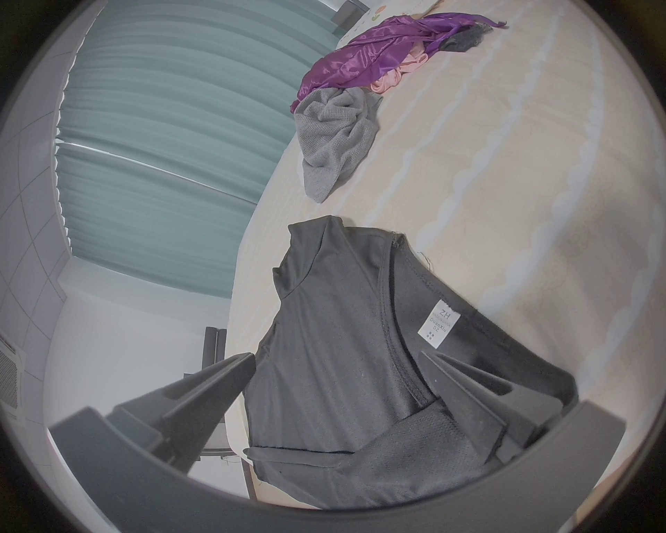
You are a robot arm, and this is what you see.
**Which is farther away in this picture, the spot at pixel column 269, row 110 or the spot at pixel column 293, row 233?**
spot at pixel column 269, row 110

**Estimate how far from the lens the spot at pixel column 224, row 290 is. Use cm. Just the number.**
232.6

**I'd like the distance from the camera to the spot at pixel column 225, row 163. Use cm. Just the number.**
120.0

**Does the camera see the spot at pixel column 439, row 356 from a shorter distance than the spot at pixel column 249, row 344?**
Yes.

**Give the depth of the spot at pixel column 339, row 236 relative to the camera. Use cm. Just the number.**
24.2

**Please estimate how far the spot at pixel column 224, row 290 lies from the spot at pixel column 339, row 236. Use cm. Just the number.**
262.8

